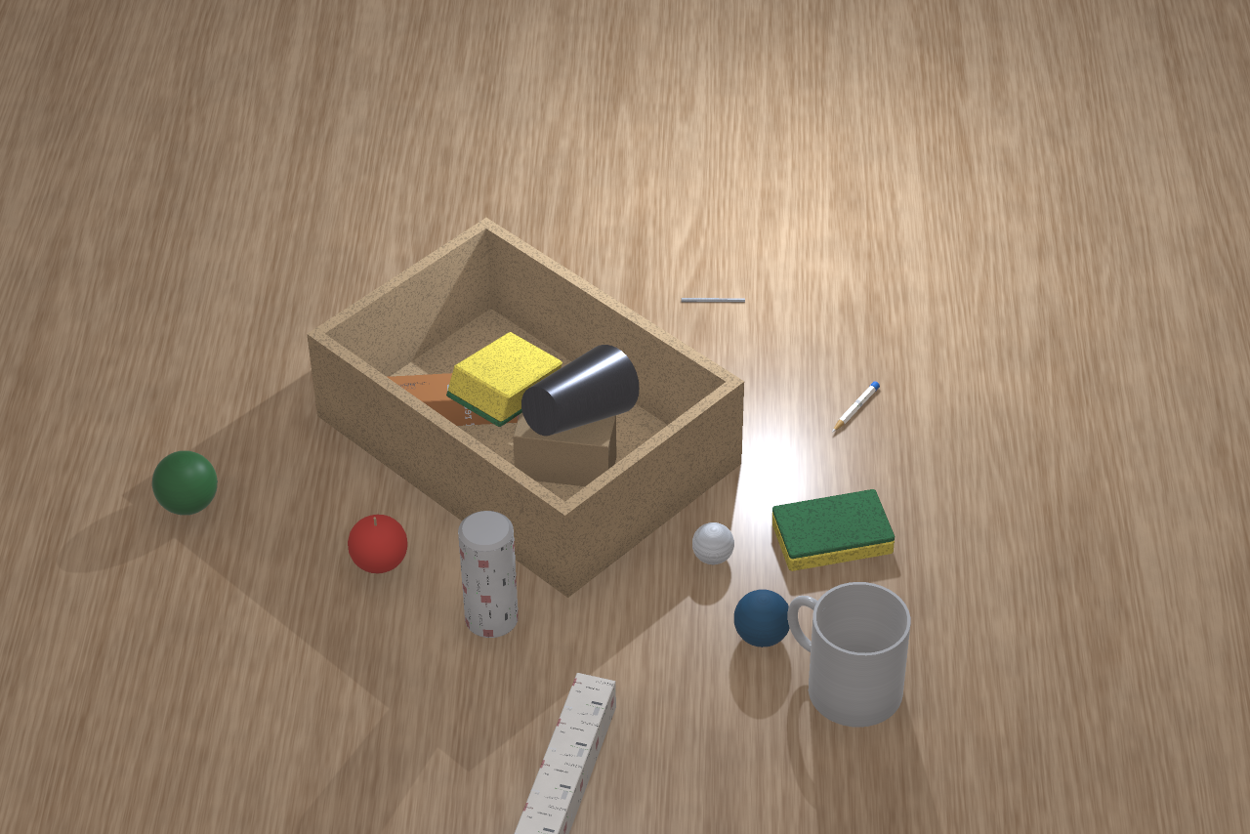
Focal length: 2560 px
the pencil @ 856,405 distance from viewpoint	9 feet
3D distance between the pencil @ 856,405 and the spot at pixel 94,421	3 feet
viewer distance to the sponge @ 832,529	9 feet
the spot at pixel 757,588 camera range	8 feet
